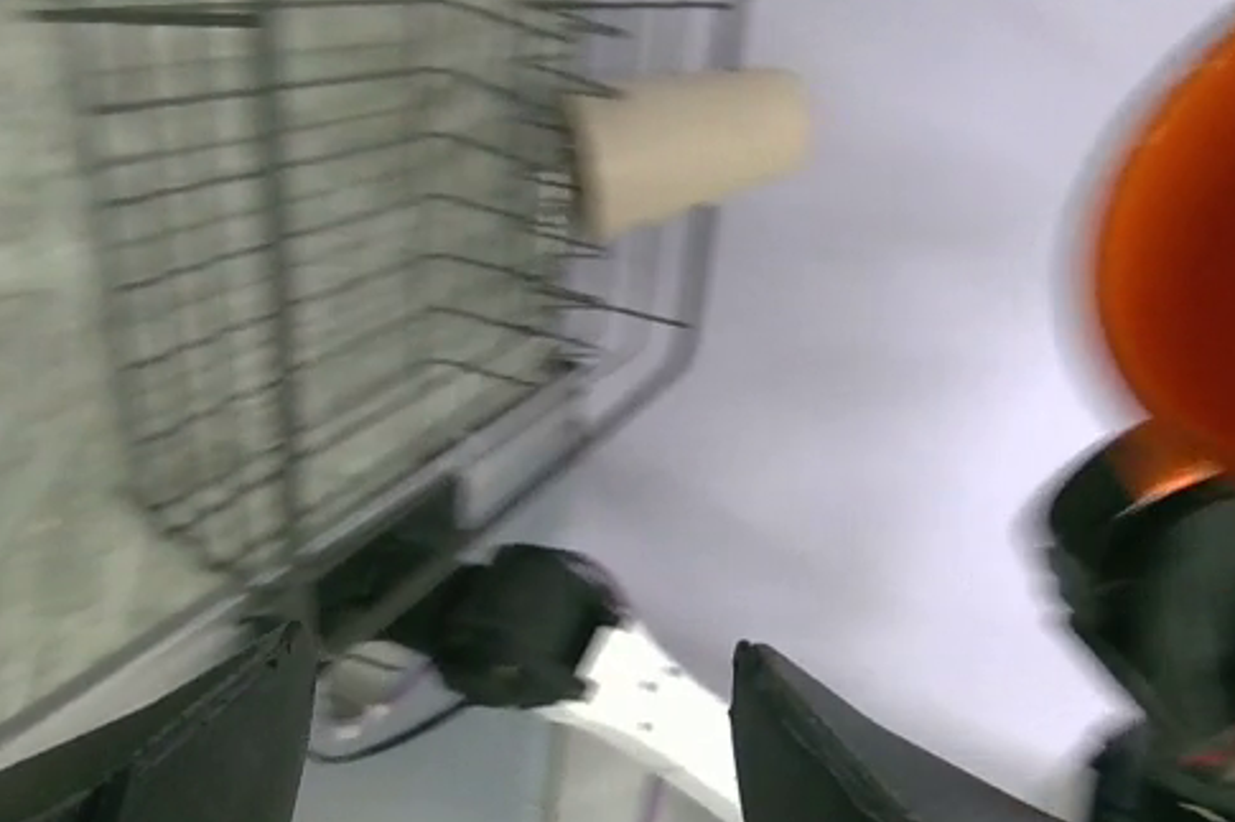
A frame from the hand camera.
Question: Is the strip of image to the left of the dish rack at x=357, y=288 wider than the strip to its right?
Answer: no

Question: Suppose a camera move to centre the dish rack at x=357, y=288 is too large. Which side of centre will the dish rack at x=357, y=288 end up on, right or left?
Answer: right

